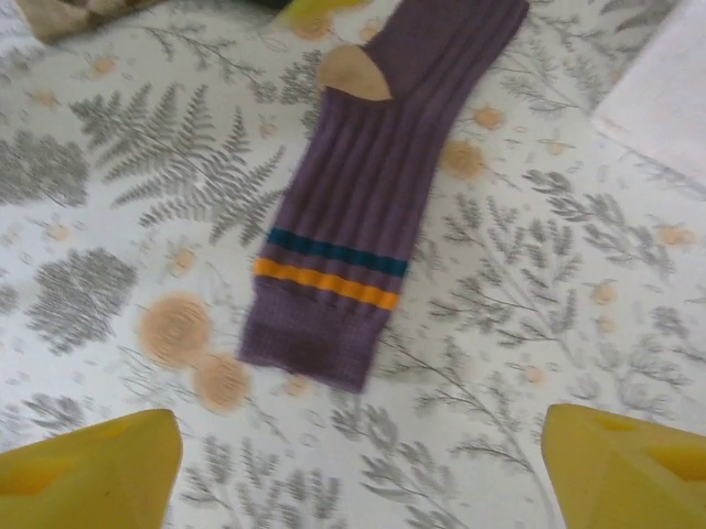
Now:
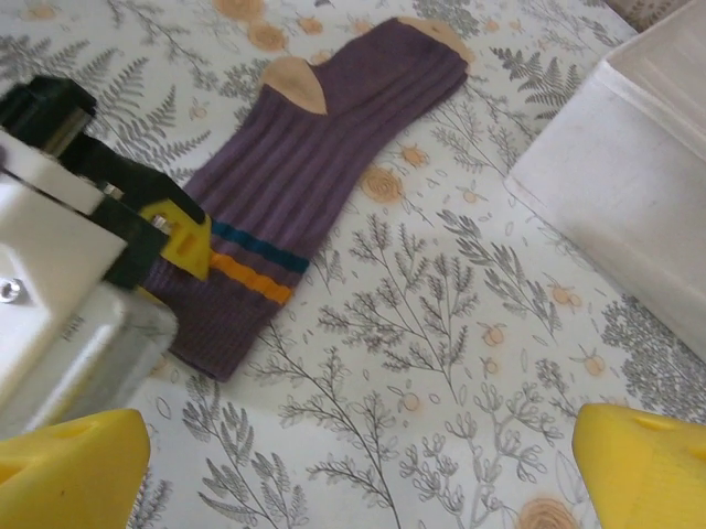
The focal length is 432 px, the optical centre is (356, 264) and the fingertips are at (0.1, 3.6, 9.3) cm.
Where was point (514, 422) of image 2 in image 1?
[636, 376]
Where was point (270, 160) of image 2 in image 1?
[349, 165]
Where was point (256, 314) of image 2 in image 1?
[371, 325]
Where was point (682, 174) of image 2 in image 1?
out of view
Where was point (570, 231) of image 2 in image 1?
[674, 160]
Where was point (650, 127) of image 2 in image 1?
out of view
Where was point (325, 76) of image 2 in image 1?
[381, 55]
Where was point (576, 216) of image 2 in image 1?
[679, 143]
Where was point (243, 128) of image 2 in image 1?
[315, 138]
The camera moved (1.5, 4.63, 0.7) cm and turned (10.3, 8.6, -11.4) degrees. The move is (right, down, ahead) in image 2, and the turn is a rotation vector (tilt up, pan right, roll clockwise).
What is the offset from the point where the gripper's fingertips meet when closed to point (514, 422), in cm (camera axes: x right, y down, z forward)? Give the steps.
In image 1: (636, 376)
Lens distortion: small
Corrected for the turn = (636, 376) rotated by (-10.3, -8.6, 11.4) degrees = (534, 499)
Disparity in y = 499 - 422 = 77 px
Pixels from centre = 499 - 264 = 235 px
Depth = (focal length × move down - pixels from centre × move ahead) / disparity = (432 × 4.63 - 235 × 0.7) / 77 = (2000.16 - 164.5) / 77 = 1835.66 / 77 = 23.8 cm
Right of the camera ≈ 8.8 cm
Down from the camera ≈ 8.9 cm
From the fingertips = (right, down, depth) - fingertips = (8.8, 8.9, 23.8) - (0.1, 3.6, 9.3) = (8.7, 5.3, 14.5) cm
Is that point where the fingertips would close? no
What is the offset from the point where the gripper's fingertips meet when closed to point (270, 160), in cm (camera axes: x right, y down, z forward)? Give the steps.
In image 1: (349, 165)
Lens distortion: small
Corrected for the turn = (349, 165) rotated by (-10.3, -8.6, 11.4) degrees = (297, 237)
Disparity in y = 237 - 160 = 77 px
Pixels from centre = 237 - 264 = -27 px
Depth = (focal length × move down - pixels from centre × move ahead) / disparity = (432 × 4.63 - (-27) × 0.7) / 77 = (2000.16 - (-18.9)) / 77 = 2019.06 / 77 = 26.2 cm
Right of the camera = (x - centre x) × depth / focal length = (270 - 356) × 26.2 / 432 = -5.2 cm
Down from the camera = (y - centre y) × depth / focal length = (160 - 264) × 26.2 / 432 = -6.3 cm
From the fingertips = (right, down, depth) - fingertips = (-5.2, -6.3, 26.2) - (0.1, 3.6, 9.3) = (-5.3, -9.9, 16.9) cm
Is that point where the fingertips would close? no
